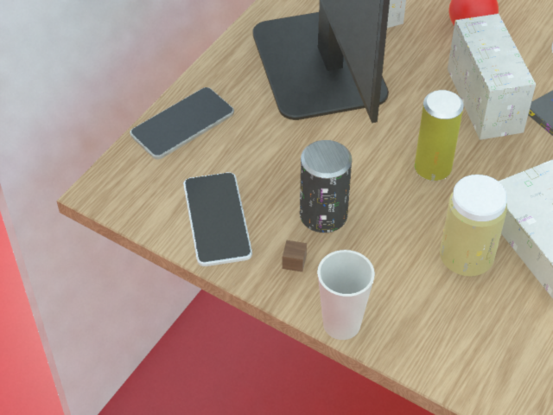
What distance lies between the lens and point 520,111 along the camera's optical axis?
61.02 inches

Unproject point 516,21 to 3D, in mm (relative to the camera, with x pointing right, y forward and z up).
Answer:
(386, 1744, 300)

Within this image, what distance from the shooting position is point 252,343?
2287 millimetres

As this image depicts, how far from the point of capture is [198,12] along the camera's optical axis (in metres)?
1.837

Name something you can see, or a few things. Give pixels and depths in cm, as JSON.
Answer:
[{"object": "cup", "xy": [344, 279], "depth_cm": 134.8}, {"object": "phone", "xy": [217, 220], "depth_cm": 147.5}]

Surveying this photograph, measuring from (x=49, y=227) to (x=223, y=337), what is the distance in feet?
2.216

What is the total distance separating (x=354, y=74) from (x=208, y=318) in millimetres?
1000

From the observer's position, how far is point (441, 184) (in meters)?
1.525

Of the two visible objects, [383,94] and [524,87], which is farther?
[383,94]

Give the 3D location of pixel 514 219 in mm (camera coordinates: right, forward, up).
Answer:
(312, 1420, -15)

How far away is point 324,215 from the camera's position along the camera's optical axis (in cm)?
143.6

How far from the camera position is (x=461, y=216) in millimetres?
1343

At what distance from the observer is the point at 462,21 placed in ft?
5.230

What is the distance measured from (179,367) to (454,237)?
1.018 meters

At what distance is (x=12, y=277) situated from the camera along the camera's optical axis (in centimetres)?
239.8

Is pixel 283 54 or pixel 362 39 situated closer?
pixel 362 39

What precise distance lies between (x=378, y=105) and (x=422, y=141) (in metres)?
0.119

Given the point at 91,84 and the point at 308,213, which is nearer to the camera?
the point at 308,213
